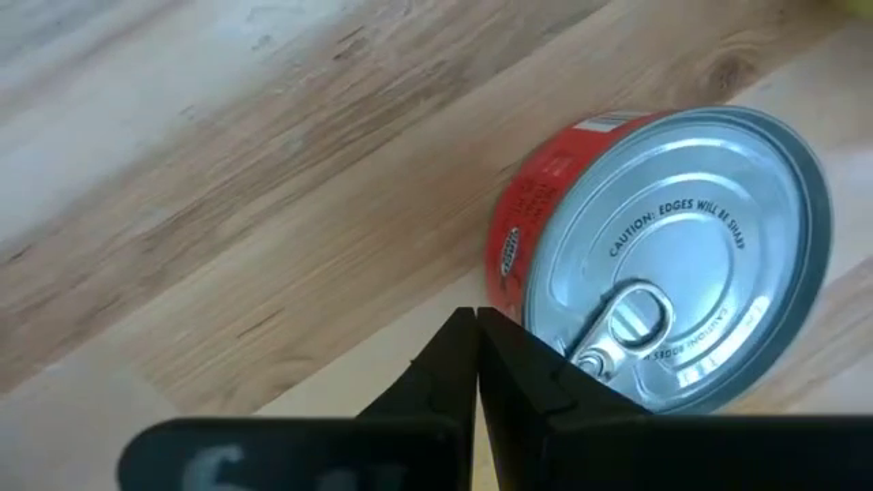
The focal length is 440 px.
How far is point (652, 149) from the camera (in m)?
0.10
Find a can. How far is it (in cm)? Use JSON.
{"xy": [659, 246], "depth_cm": 10.8}
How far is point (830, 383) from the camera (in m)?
0.18
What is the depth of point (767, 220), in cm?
11.2
